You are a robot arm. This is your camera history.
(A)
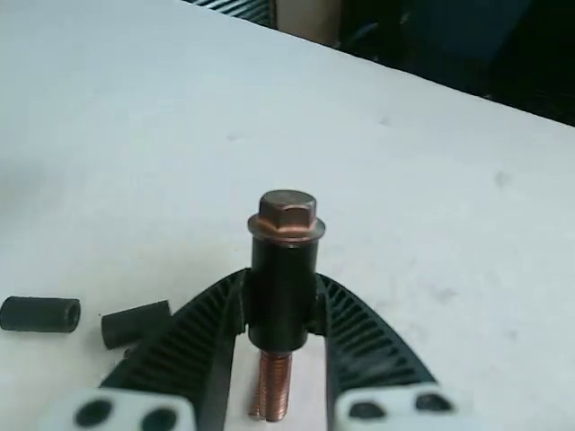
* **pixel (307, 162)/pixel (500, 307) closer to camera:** pixel (500, 307)
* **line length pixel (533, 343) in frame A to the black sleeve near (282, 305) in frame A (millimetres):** 188
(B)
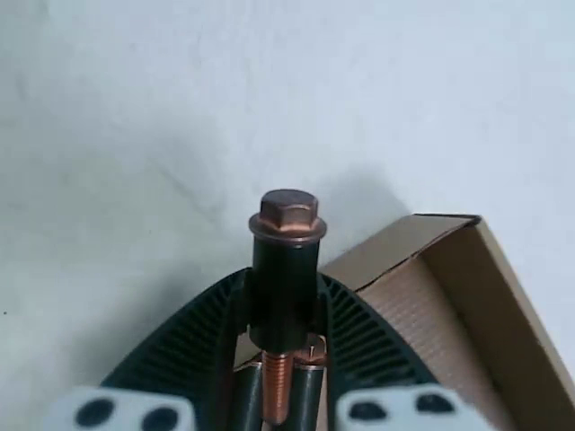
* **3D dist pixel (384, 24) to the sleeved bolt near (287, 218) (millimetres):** 121
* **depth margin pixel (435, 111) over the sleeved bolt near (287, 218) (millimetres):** 77
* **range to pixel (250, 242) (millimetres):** 175
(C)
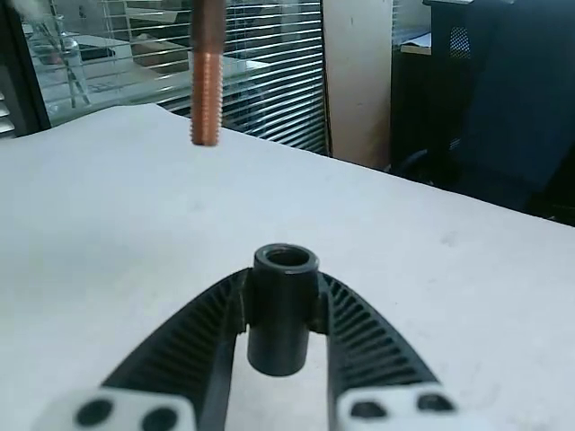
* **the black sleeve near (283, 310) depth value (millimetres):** 121
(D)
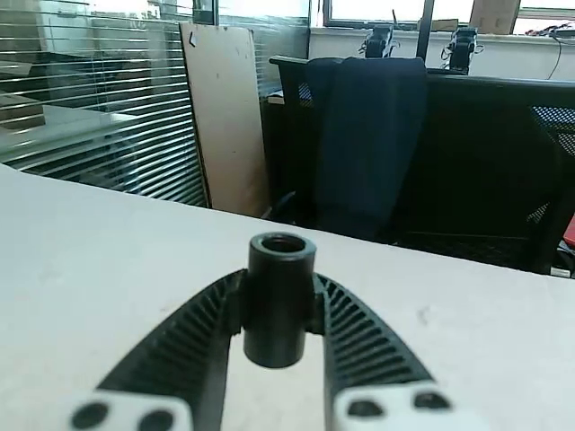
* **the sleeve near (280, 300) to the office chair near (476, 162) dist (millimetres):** 650
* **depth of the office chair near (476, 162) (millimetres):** 682
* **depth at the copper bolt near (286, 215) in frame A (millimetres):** 116
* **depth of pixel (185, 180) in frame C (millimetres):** 466
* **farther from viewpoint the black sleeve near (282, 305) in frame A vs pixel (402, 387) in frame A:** black sleeve near (282, 305) in frame A
